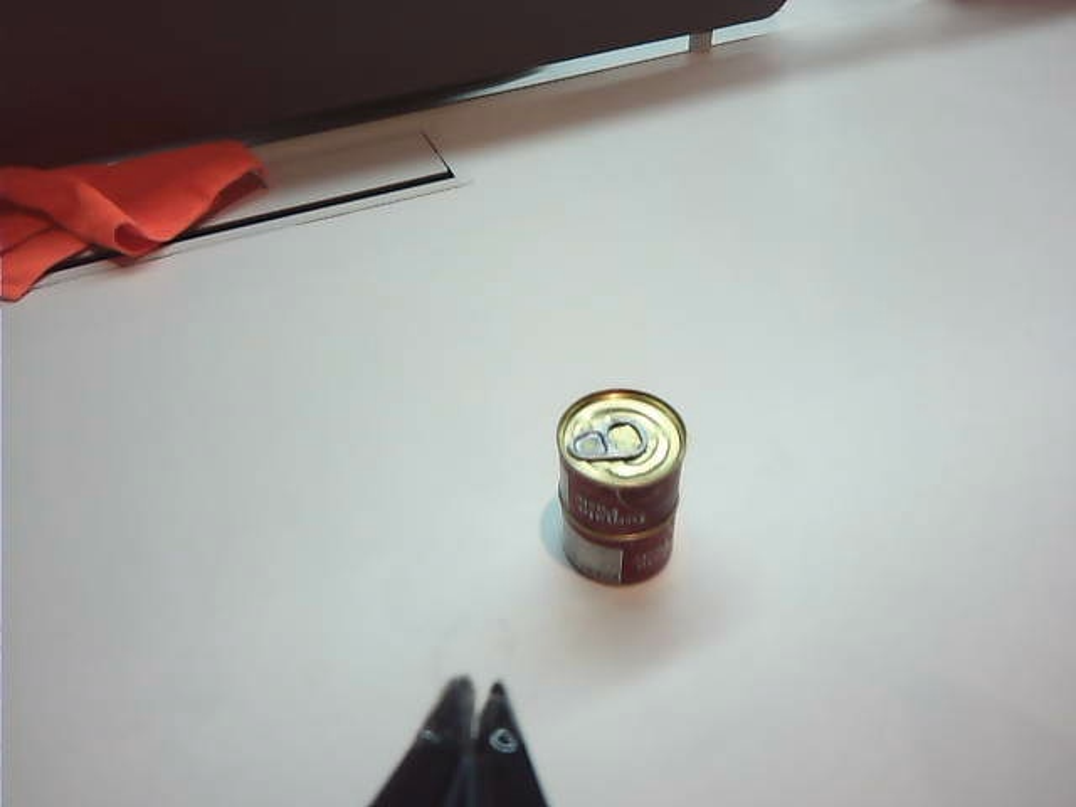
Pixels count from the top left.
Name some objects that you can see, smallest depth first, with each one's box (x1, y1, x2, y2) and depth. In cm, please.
- small tin can: [556, 390, 686, 585], 31.0 cm
- red cloth: [0, 141, 262, 301], 59.1 cm

